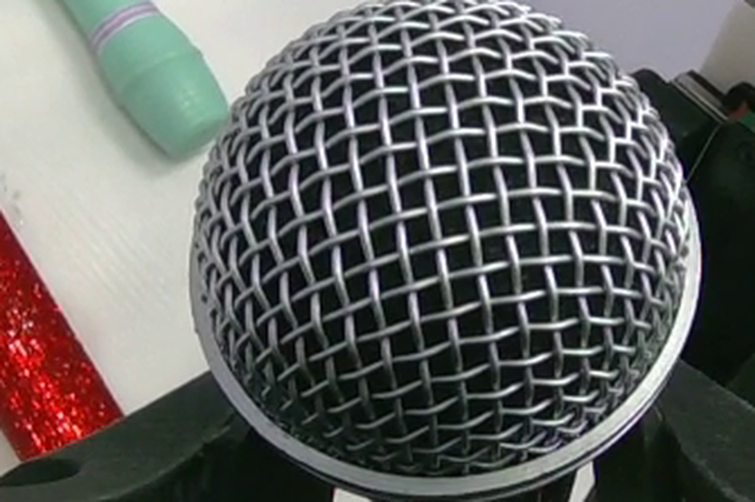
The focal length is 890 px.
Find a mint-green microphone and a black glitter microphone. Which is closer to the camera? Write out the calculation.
Mint-green microphone: at (163, 84), depth ≈ 41.4 cm
Black glitter microphone: at (447, 264), depth ≈ 7.9 cm
Compare the depths: 7.9 < 41.4
Closer: black glitter microphone
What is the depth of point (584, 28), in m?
0.64
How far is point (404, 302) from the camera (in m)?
0.08
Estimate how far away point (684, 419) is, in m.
0.09
